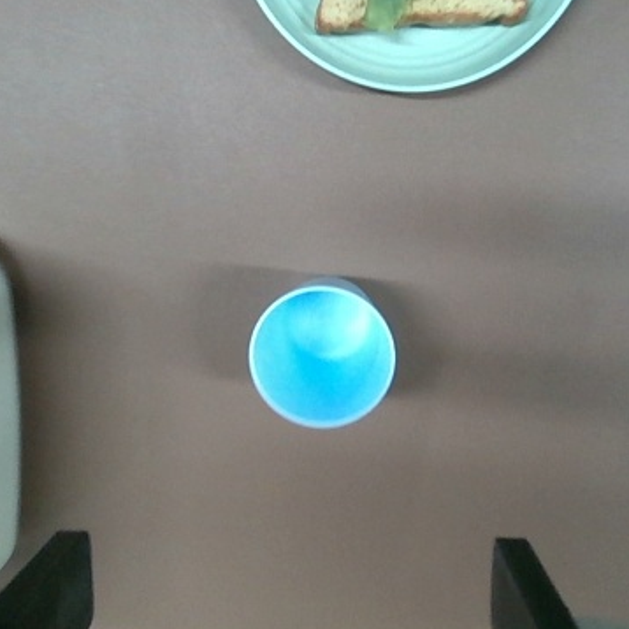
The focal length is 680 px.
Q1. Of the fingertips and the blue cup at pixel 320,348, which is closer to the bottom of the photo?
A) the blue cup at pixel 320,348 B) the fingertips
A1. B

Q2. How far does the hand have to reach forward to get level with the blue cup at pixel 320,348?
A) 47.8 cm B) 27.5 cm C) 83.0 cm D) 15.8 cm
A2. B

